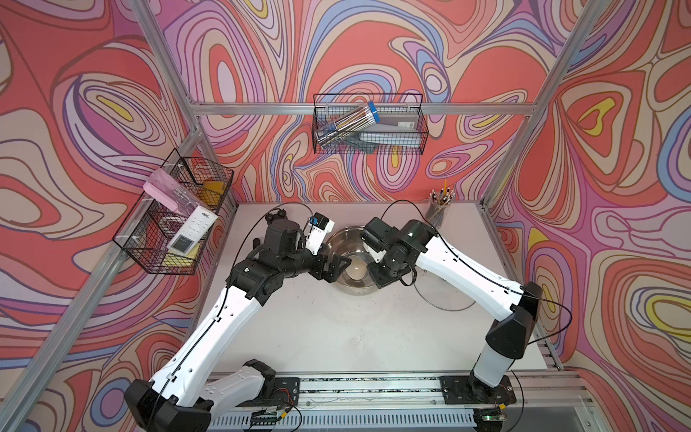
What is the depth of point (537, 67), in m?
0.83
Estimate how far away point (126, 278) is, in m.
0.67
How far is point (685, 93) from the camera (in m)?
0.52
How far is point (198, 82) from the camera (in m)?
0.85
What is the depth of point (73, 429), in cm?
53.4
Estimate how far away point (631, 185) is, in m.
0.62
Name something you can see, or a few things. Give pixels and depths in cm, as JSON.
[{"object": "white device in basket", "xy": [190, 235], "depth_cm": 70.4}, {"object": "pink box in basket", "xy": [169, 191], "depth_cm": 72.0}, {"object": "aluminium base rail", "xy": [427, 402], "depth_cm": 74.5}, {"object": "yellow item in basket", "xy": [212, 191], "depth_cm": 78.9}, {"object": "pack of pencils", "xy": [356, 120], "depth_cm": 79.8}, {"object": "grey box in basket", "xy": [393, 129], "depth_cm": 89.4}]
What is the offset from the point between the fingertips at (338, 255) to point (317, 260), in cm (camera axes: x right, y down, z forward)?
-4.7, 0.1, -9.3
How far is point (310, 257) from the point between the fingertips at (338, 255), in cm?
11.5
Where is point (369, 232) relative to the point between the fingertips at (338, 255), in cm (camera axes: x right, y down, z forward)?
7.3, -6.4, -10.3
